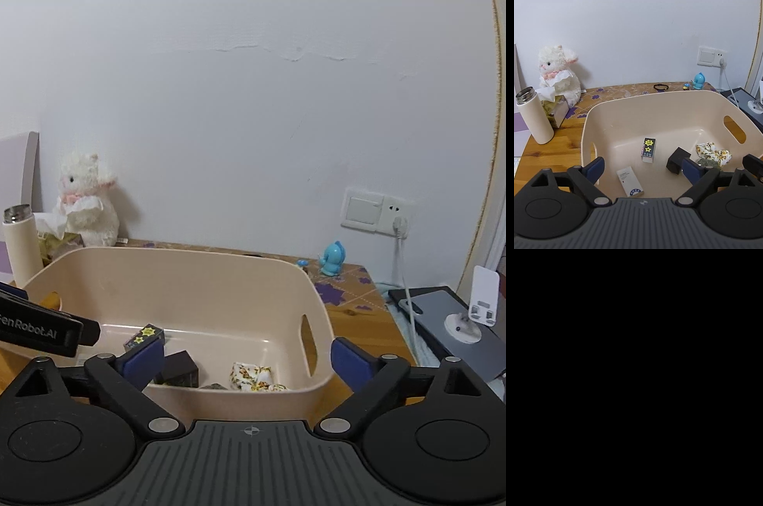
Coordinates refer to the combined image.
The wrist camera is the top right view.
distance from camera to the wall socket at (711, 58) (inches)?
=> About 21.9 in.
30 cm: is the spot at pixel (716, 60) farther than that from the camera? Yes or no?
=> Yes.
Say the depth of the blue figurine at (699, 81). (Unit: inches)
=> About 21.2 in.
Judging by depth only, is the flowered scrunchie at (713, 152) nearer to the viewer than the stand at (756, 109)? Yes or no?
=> Yes.
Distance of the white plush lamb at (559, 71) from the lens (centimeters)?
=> About 40.3 cm.
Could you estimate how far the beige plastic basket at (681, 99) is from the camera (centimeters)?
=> About 30.9 cm.
